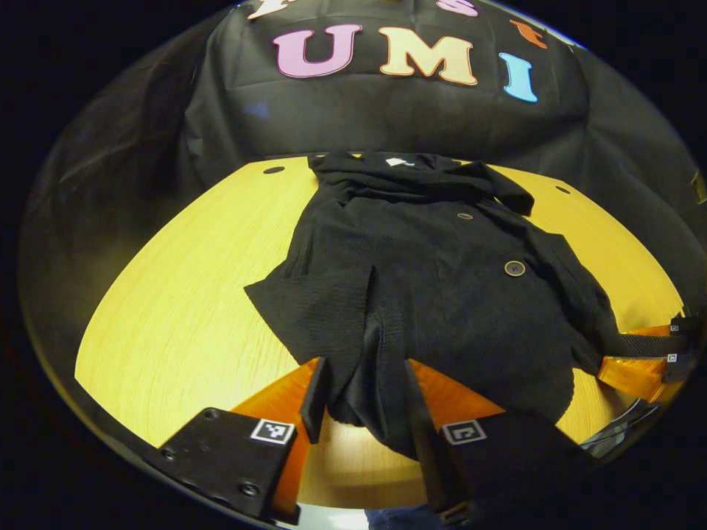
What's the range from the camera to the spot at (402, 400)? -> 10.7cm
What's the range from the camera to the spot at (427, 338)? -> 14.0cm
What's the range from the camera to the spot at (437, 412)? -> 7.4cm
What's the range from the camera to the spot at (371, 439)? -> 9.5cm
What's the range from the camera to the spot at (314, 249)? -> 21.4cm
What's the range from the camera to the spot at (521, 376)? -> 10.5cm
